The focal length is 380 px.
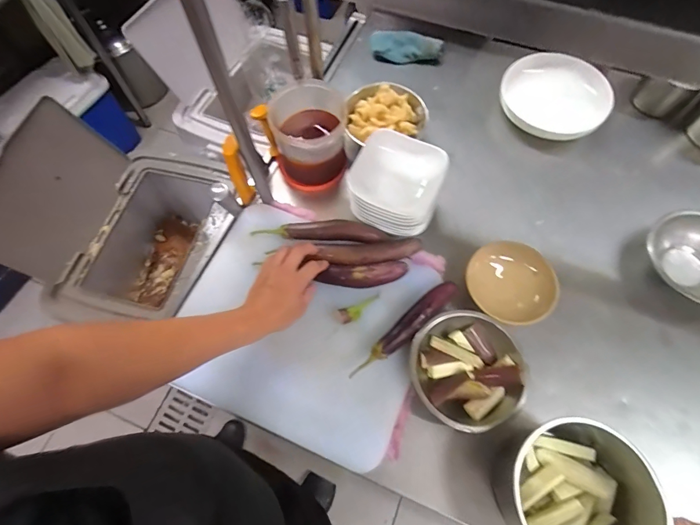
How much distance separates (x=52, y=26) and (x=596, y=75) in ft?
6.163

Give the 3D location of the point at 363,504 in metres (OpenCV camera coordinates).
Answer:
(0.043, 0.774, 1.226)

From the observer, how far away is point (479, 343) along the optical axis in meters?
0.618

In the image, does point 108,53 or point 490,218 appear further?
point 108,53

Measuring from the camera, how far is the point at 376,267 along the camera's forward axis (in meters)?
0.627

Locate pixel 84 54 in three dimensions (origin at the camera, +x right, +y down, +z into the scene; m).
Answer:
(-1.097, -0.862, 1.589)

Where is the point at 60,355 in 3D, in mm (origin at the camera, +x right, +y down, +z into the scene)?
(-279, 89, 370)

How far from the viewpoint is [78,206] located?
0.879 m

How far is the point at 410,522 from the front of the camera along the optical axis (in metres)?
1.207

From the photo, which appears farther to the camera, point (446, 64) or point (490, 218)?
point (446, 64)

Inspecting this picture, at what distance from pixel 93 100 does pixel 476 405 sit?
6.259 feet

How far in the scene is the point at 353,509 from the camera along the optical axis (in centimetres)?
122.5

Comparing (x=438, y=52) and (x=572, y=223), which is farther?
(x=438, y=52)

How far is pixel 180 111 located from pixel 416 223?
0.807m

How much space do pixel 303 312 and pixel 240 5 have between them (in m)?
0.925

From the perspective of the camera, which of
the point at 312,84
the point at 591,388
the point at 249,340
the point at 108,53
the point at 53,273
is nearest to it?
the point at 249,340

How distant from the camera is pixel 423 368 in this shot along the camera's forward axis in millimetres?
603

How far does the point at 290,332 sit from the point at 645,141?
2.847 ft

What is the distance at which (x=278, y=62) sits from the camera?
4.007ft

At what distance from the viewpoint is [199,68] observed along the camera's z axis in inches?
46.71

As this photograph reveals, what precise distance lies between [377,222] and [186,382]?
1.306 ft

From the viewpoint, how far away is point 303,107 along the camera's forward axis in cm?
75.3

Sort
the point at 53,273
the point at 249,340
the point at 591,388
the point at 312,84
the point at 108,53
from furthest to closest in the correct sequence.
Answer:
the point at 108,53 > the point at 53,273 > the point at 312,84 > the point at 591,388 > the point at 249,340
